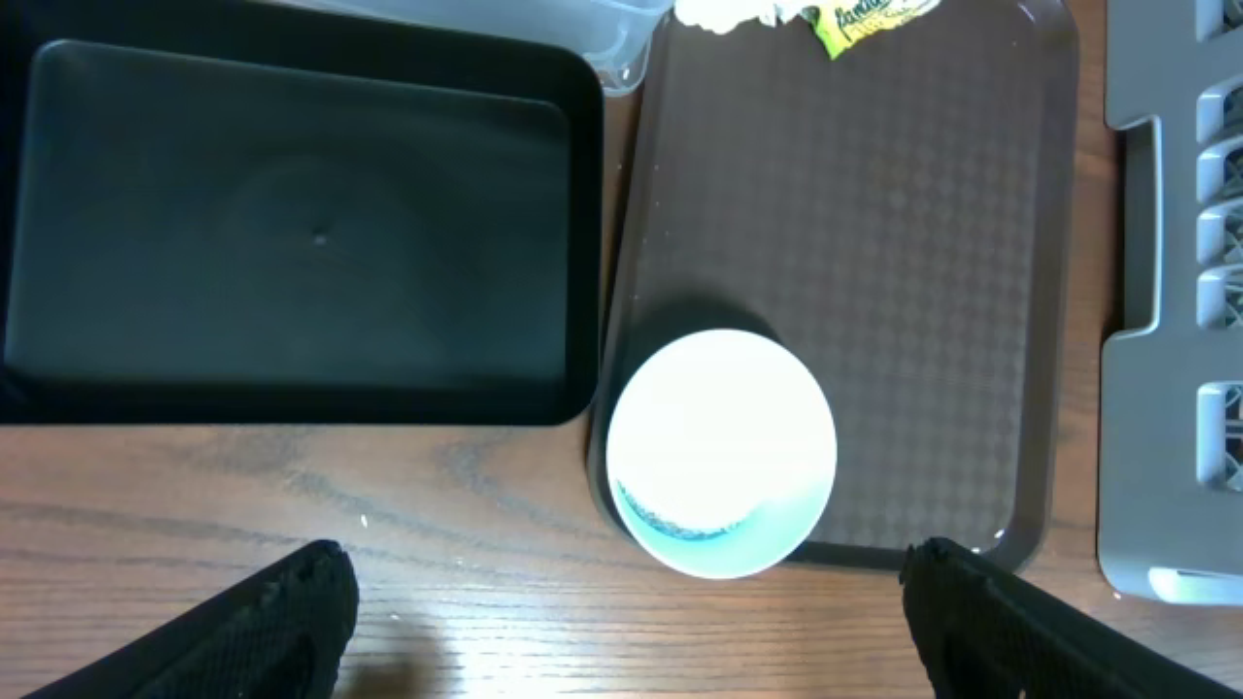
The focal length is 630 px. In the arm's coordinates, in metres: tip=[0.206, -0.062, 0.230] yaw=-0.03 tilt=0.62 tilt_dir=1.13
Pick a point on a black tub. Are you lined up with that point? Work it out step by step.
Black tub: pixel (300, 181)
Spot straight below the gripper: (495, 461)
Error right in the picture ≈ -0.099 m
Error up in the picture ≈ 0.137 m
Picture right, in the arm's axes = (cos(yaw), sin(yaw)) = (cos(-0.03), sin(-0.03)) = (1.000, -0.030)
Picture up, in the arm's axes = (-sin(yaw), cos(yaw)) = (0.030, 1.000)
Move = error right × picture right + error up × picture up = -0.099 × (1.000, -0.030) + 0.137 × (0.030, 1.000) = (-0.095, 0.140) m
Target = tip + move = (0.206, -0.062) + (-0.095, 0.140) = (0.111, 0.078) m
Length of the move = √((-0.095)² + 0.140²) = 0.169 m
Lined up (within 0.02 m)? 0.169 ≥ 0.02, so no
